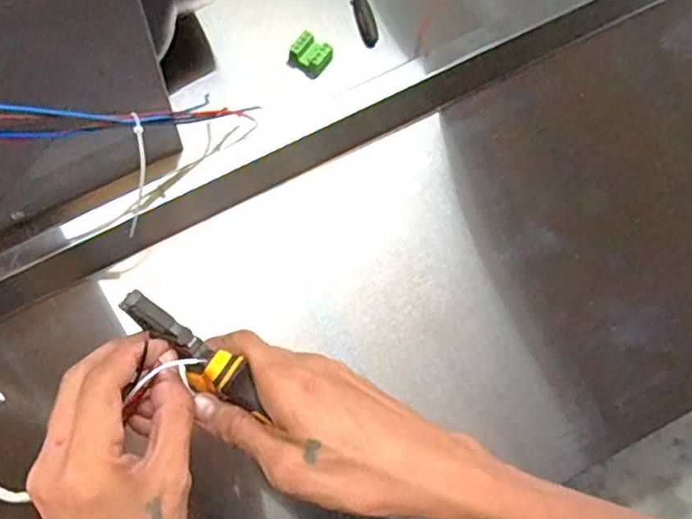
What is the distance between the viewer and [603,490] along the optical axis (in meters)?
1.34

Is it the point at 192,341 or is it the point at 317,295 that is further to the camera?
the point at 317,295

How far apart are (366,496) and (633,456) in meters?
1.25

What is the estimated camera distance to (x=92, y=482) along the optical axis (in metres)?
0.26

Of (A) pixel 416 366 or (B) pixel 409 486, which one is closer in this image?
(B) pixel 409 486

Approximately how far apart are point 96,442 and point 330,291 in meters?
0.27

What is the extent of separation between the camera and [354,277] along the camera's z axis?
1.717 ft

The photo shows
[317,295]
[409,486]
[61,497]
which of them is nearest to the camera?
[61,497]

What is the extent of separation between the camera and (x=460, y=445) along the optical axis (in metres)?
0.33

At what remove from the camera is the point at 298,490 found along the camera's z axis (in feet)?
1.02

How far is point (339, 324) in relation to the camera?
0.52 metres

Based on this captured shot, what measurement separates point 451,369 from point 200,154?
0.27m

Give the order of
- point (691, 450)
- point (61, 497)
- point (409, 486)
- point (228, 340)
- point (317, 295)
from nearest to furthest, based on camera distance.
point (61, 497)
point (409, 486)
point (228, 340)
point (317, 295)
point (691, 450)

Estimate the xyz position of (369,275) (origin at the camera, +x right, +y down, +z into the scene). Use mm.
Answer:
(17, 14, 525)

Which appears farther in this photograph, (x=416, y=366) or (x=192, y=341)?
(x=416, y=366)

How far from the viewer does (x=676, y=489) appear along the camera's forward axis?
1.37m

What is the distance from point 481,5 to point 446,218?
12.89 inches

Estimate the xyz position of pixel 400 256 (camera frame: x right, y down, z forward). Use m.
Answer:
(0.043, -0.002, 0.533)

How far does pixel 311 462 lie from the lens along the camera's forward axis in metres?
0.31

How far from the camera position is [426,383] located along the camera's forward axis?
0.53 meters

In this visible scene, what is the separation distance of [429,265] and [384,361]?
0.09 meters

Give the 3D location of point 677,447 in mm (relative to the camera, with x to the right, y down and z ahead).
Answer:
(673, 389, 1386)

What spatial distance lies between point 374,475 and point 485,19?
60.2cm
